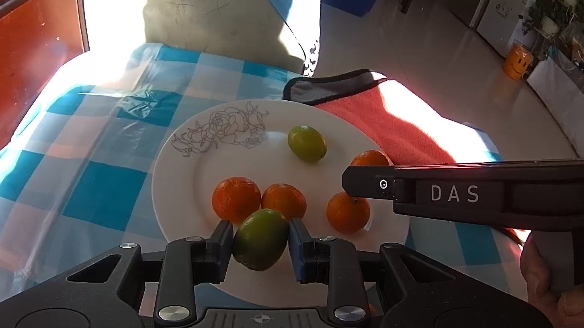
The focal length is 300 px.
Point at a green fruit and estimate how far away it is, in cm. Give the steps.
Position in the image: (261, 237)
Edges: (247, 267), (275, 211)
Apparent size = √((275 - 247)² + (267 - 211)²) = 63 px
Physical size ≈ 3.1 cm
Depth = focal length · physical size / apparent size = 300 · 3.1 / 63 = 14.8 cm
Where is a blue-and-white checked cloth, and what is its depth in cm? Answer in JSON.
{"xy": [66, 192], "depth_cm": 20.1}
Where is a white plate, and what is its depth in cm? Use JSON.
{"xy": [238, 138], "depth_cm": 26.7}
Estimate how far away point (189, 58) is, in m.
0.35
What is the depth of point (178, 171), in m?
0.22
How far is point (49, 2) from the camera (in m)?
0.24
